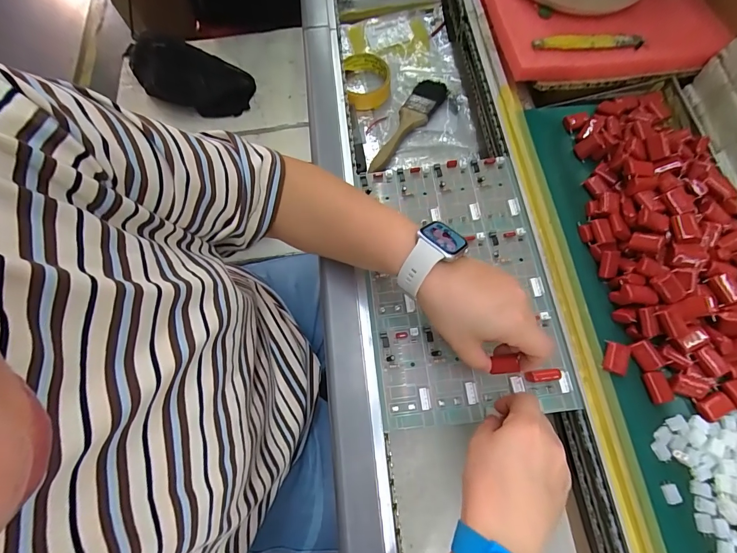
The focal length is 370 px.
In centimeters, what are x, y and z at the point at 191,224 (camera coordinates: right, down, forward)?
(-14.4, -4.2, 30.1)

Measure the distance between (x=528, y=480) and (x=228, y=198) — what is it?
0.310m

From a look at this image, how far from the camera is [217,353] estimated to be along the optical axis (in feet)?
0.939

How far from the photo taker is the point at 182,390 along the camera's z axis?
9.83 inches

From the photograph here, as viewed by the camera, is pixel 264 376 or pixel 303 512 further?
pixel 303 512

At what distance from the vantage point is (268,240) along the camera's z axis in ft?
2.077

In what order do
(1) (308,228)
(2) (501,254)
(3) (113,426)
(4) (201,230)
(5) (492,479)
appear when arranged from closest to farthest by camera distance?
(3) (113,426)
(5) (492,479)
(4) (201,230)
(1) (308,228)
(2) (501,254)

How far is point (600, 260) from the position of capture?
37.7cm

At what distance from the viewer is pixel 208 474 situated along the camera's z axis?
255 mm

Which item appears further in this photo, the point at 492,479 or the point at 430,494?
the point at 430,494

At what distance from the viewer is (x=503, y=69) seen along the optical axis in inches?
18.49

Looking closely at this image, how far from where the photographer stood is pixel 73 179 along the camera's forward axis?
21.3 cm

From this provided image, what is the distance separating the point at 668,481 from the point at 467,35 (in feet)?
1.873

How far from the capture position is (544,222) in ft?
1.328

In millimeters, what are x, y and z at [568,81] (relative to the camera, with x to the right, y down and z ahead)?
(245, -238, 452)

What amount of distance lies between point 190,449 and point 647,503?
1.198 feet

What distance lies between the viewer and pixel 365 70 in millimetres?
590

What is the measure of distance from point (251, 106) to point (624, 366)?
76.7 cm

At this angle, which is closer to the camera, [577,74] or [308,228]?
[308,228]

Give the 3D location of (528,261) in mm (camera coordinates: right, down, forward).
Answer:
(173, -16, 398)

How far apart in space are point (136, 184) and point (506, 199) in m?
0.360

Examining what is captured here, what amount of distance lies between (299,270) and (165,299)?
320 millimetres

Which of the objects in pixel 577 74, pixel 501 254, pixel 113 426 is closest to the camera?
pixel 113 426
